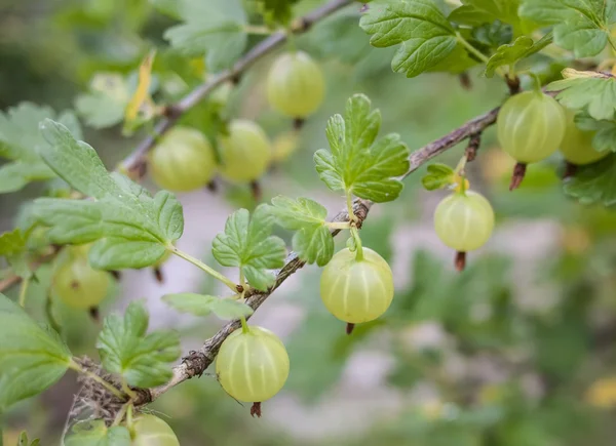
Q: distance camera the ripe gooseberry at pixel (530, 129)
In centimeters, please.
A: 21.2
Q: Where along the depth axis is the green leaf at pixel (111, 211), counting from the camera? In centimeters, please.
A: 19.4
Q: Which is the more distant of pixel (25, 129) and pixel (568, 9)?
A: pixel (25, 129)
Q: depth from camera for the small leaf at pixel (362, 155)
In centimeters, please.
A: 19.5
